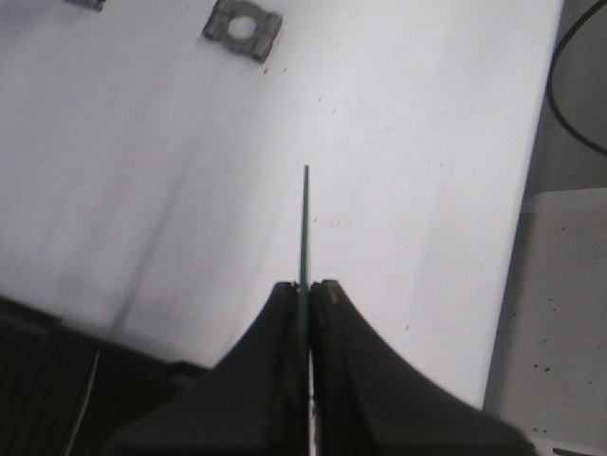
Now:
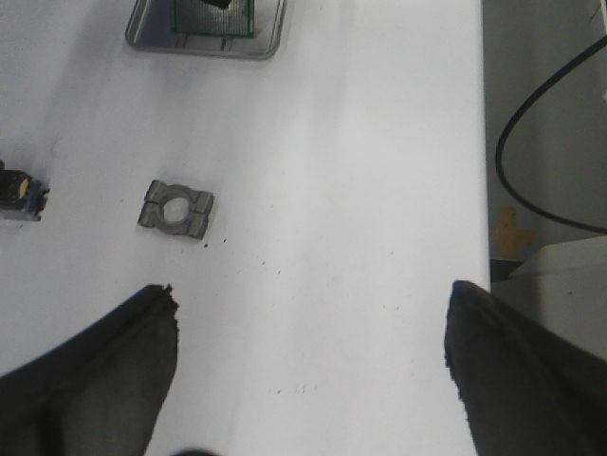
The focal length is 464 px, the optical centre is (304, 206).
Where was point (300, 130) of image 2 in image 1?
out of view
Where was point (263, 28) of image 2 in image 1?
out of view
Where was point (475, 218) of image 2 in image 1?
[533, 100]
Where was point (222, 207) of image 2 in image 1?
[288, 36]
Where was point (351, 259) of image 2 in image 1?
[406, 113]
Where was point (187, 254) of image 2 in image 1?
[246, 74]
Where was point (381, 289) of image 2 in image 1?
[429, 146]
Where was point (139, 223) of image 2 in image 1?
[204, 33]
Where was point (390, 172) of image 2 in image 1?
[460, 39]
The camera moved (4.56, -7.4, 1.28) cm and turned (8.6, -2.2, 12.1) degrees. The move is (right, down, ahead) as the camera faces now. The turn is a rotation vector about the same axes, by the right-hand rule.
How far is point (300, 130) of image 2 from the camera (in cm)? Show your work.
In image 1: out of view, so can't triangulate
Estimated depth ≈ 39.5 cm
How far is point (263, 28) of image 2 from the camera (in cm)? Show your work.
In image 1: out of view, so can't triangulate
Estimated depth ≈ 43.6 cm
